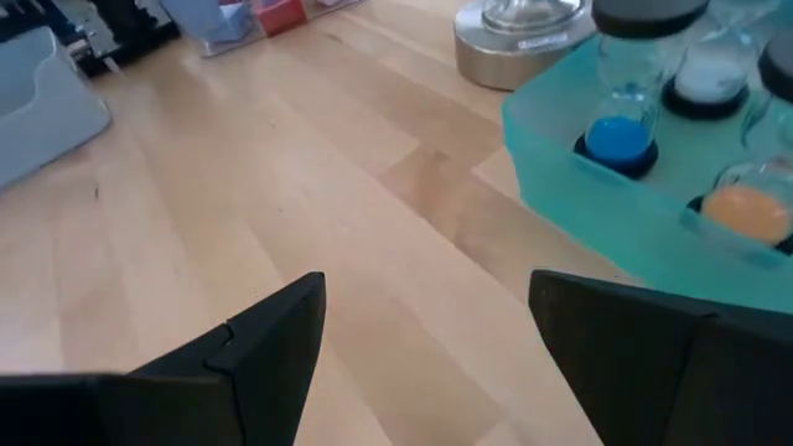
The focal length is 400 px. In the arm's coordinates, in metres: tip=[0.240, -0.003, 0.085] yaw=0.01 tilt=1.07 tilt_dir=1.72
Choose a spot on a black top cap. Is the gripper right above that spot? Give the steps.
Black top cap: pixel (775, 66)
Going straight down, the gripper lands at: (474, 401)
Offset right in the image ≈ 0.122 m
Offset up in the image ≈ 0.074 m
Image right, in the arm's axes = (cos(yaw), sin(yaw)) = (cos(0.01), sin(0.01)) = (1.000, 0.010)
Image up, in the arm's axes = (-sin(yaw), cos(yaw)) = (-0.010, 1.000)
Move = offset right × image right + offset up × image up = 0.122 × (1.000, 0.010) + 0.074 × (-0.010, 1.000) = (0.121, 0.075) m
New position = tip + move = (0.240, -0.003) + (0.121, 0.075) = (0.361, 0.072) m
Length of the move = √(0.121² + 0.075²) = 0.142 m
Lined up (within 0.02 m)? 0.142 ≥ 0.02, so no
